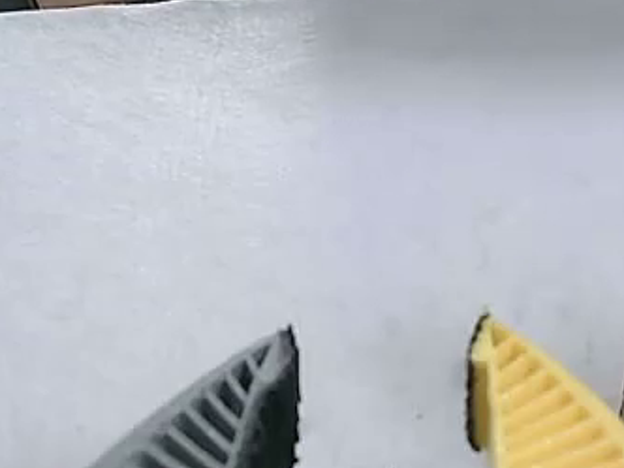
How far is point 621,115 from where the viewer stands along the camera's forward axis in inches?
13.49

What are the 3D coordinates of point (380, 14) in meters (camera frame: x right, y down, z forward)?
(0.035, -0.111, 0.422)

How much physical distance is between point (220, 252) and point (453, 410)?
10.7cm

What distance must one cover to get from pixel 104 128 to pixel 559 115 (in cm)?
19.9

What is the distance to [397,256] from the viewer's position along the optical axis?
303mm

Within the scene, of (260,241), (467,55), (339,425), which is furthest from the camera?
(467,55)

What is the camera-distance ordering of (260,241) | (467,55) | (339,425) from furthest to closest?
(467,55) → (260,241) → (339,425)

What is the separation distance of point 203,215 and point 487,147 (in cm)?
11.6

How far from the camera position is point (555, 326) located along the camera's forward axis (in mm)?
275

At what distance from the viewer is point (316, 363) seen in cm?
27.6

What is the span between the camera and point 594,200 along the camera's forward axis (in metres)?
0.311

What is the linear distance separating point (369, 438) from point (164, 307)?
9.0 centimetres

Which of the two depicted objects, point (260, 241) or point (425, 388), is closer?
point (425, 388)

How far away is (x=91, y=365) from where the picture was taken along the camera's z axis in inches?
11.28

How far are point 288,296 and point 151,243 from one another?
2.46 inches

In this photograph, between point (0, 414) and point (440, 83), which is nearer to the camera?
point (0, 414)

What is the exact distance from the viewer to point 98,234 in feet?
1.091

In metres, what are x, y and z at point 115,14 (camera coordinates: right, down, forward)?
(-0.105, -0.118, 0.454)

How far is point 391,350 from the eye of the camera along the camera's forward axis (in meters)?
0.276

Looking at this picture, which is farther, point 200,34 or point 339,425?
point 200,34

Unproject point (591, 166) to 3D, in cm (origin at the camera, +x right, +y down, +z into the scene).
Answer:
(10.8, -2.6, 32.4)

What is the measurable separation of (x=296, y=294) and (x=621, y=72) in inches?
7.11

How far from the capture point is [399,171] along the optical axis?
0.334 meters
